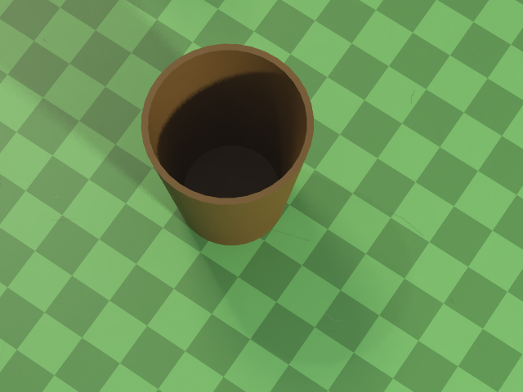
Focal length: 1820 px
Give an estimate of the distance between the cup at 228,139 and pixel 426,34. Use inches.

~4.5 inches.

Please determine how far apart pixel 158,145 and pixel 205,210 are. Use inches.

~1.6 inches.

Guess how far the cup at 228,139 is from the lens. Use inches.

~34.3 inches.

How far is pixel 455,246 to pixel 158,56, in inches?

~6.8 inches.

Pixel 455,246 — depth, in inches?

~34.0 inches.

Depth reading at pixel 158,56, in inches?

~35.3 inches.

